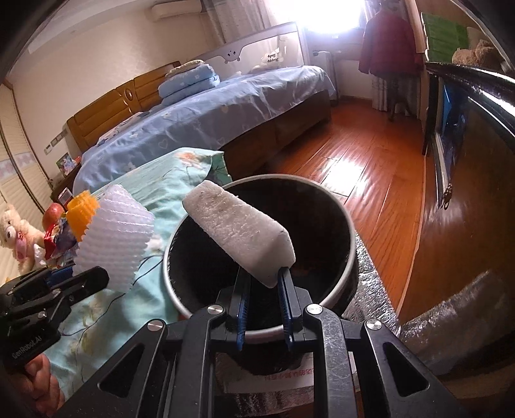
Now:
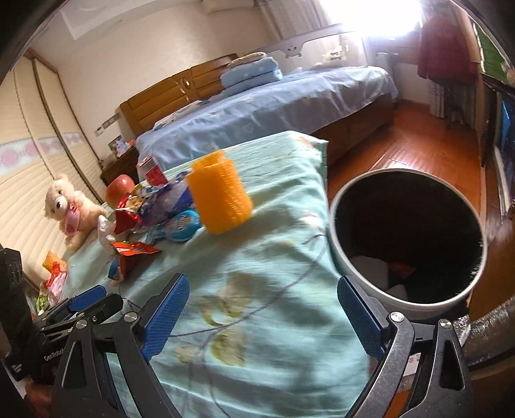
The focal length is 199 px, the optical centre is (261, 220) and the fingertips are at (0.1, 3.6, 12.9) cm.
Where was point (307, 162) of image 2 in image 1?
[178, 181]
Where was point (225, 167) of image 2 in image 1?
[84, 206]
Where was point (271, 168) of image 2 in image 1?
[146, 191]
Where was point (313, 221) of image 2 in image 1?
[151, 244]
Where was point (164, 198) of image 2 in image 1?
[68, 229]
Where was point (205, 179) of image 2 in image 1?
[73, 219]
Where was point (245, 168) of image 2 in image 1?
[132, 192]
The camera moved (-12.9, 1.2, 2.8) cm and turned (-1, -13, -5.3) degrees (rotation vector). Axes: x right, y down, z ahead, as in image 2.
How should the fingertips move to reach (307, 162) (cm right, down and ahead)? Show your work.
Match in image 1: (178, 181)
Lens distortion: too large to triangulate
Depth by eye ≈ 28.7 cm
Right of the camera ≈ 7.0 cm
Down from the camera ≈ -8.8 cm
From the fingertips = (right, down, depth) − fingertips = (7.0, -8.8, 28.7) − (0.1, 3.6, 12.9) = (6.9, -12.4, 15.8) cm
If I closed now, would that point be between the fingertips? no
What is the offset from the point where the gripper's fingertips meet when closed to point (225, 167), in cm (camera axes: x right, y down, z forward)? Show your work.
Match in image 1: (84, 206)
Lens distortion: too large to triangulate
Depth by eye ≈ 17.5 cm
Right of the camera ≈ -3.3 cm
Down from the camera ≈ -4.8 cm
From the fingertips = (right, down, depth) − fingertips = (-3.3, -4.8, 17.5) − (0.1, 3.6, 12.9) = (-3.4, -8.4, 4.6) cm
If I closed now, would that point be between the fingertips? no
